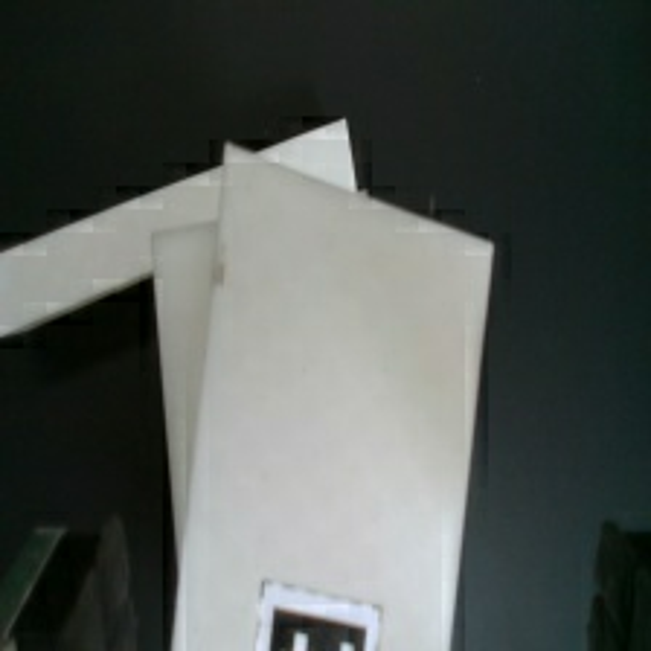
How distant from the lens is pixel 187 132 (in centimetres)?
24.5

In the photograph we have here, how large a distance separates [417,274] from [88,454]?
20.8 cm

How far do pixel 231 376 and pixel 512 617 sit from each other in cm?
25.8

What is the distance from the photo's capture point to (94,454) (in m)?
0.240

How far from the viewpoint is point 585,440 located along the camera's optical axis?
0.963ft

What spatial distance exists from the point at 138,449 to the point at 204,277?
5.90 inches

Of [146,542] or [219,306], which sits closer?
[219,306]

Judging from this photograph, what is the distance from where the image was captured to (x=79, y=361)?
238 mm

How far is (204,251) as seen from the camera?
11.8 centimetres

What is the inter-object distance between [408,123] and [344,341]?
190 millimetres

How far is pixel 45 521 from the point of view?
9.33 inches

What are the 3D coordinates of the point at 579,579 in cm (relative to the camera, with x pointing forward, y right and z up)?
(29.6, 16.0, -9.4)

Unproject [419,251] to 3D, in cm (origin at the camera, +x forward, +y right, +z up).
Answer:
(9.6, 1.9, 0.8)

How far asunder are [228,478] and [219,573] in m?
0.011

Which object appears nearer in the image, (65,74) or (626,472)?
(65,74)

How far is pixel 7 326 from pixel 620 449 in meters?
0.348

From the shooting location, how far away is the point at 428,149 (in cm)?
26.9

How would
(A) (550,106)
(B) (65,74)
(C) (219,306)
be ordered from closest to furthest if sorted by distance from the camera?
(C) (219,306) < (B) (65,74) < (A) (550,106)

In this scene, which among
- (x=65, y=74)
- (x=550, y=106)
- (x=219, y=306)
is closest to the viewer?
(x=219, y=306)

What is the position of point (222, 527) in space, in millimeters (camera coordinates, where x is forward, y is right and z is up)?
(91, -21, -23)

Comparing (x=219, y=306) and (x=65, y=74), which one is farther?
(x=65, y=74)

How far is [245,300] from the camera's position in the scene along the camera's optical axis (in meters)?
0.091

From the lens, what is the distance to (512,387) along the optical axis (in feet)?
0.931
